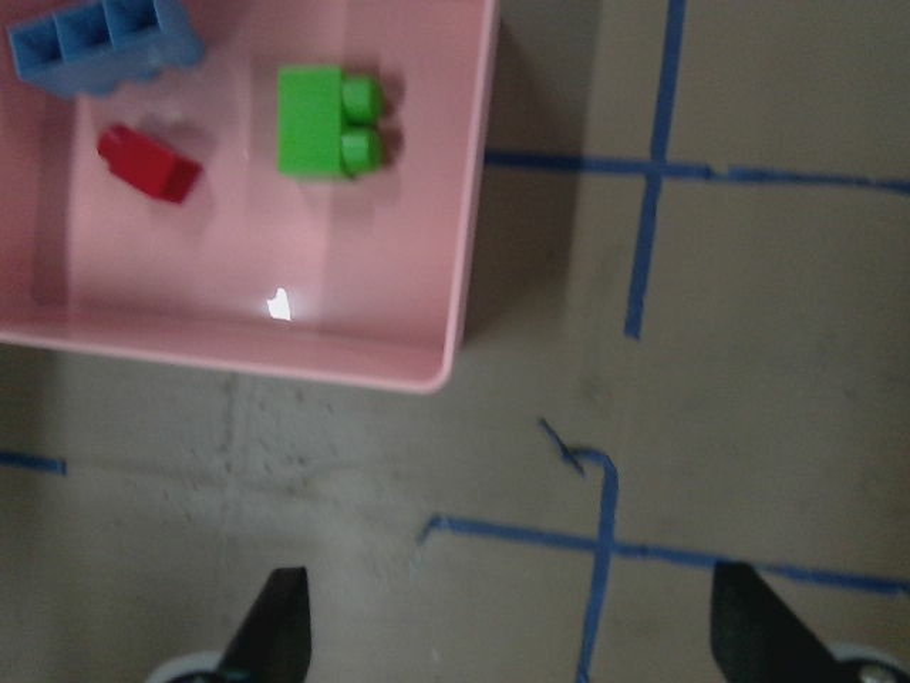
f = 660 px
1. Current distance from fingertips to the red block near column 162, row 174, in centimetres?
34.9
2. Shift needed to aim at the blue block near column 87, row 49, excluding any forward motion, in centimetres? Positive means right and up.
[-23.3, 20.4]
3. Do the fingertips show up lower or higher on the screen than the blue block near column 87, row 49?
lower
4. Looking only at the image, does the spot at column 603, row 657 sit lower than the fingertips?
yes
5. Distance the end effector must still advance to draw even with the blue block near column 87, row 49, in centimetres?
25.3
